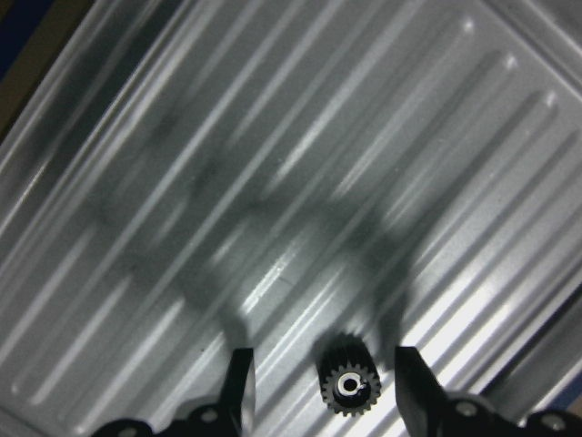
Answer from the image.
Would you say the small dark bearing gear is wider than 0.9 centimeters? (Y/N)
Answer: Y
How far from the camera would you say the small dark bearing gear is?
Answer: 15.1 centimeters
